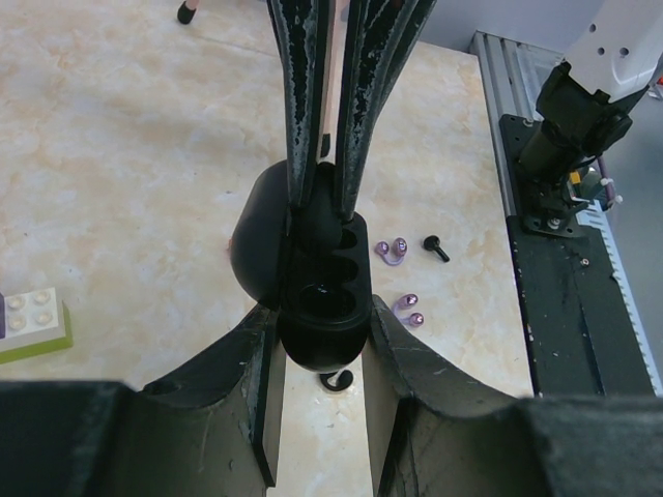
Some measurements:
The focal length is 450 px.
proximity winner the point at x=379, y=124 vs the point at x=456, y=399 - The point at x=456, y=399.
the point at x=313, y=362 camera depth - 112 mm.
est. distance the point at x=295, y=153 to the point at x=456, y=399 - 63 mm.
nearer of the point at x=295, y=153 and the point at x=258, y=139 - The point at x=295, y=153.
d(the point at x=357, y=346, the point at x=258, y=139) - 422 mm.
the point at x=431, y=232 z distance from camera - 475 mm.
camera-to-point at x=357, y=346 distance - 113 mm.
